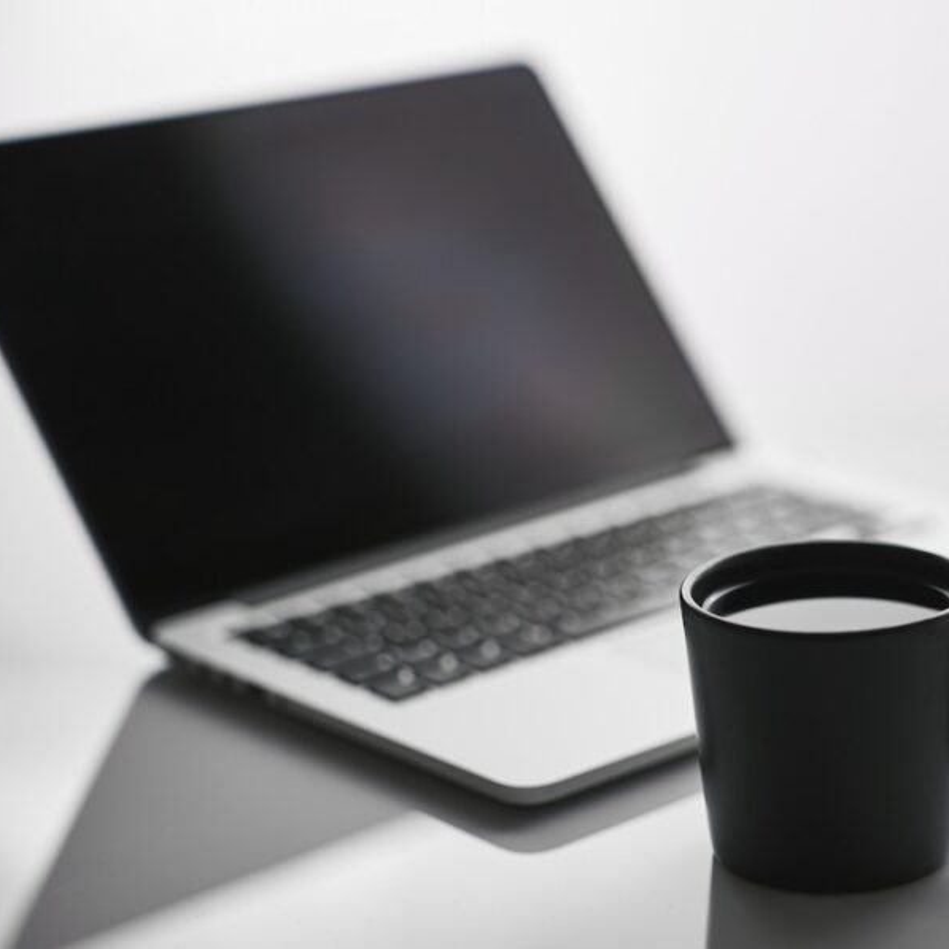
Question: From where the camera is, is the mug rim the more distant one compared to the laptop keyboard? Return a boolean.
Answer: False

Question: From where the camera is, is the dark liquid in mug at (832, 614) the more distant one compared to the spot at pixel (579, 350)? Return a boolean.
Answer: False

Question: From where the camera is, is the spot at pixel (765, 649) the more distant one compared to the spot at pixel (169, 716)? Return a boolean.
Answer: False

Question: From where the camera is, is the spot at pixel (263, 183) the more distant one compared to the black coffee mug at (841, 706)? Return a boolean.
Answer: True

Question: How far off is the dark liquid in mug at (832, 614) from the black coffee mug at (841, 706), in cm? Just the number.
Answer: 4.7

